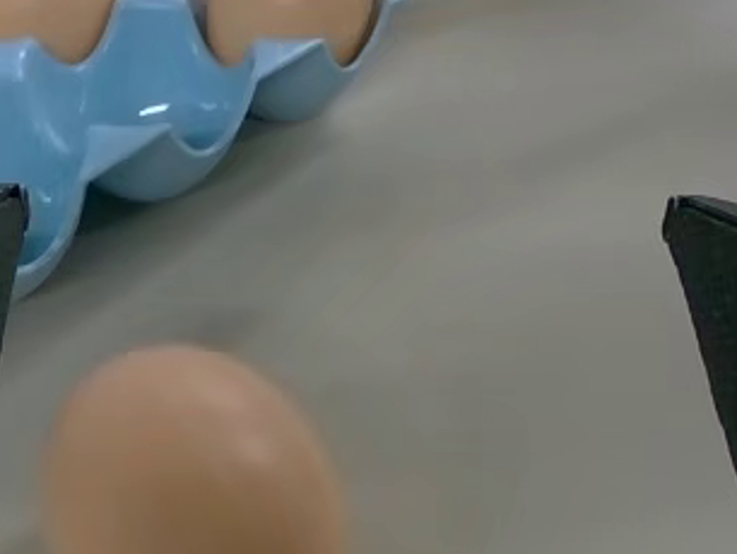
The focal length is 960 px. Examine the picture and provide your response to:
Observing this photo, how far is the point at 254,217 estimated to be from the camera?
0.740ft

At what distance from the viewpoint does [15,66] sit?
0.640ft

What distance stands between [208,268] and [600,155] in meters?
0.10

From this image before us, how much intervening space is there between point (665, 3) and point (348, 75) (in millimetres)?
113

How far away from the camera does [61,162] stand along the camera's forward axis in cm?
20.0

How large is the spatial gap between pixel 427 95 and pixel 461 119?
14mm

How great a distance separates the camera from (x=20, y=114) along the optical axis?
19.6cm

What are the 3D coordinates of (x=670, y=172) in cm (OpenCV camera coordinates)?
(7.2, -2.5, 23.3)

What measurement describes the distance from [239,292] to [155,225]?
0.03m

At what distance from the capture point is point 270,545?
0.440 ft

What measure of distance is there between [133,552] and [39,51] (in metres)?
0.12

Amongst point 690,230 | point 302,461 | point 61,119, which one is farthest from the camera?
point 61,119

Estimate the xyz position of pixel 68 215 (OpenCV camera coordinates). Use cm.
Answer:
(-6.0, -1.2, 18.5)

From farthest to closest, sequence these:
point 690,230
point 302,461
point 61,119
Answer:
point 61,119
point 302,461
point 690,230

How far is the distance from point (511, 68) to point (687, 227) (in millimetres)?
174

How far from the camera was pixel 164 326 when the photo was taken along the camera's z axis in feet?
0.66

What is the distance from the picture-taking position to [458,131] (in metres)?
0.25

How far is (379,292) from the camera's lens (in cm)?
20.6

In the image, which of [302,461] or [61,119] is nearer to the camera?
[302,461]

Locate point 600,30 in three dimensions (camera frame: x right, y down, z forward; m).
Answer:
(0.068, -0.073, 0.282)

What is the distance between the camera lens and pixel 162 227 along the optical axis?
22.4 centimetres
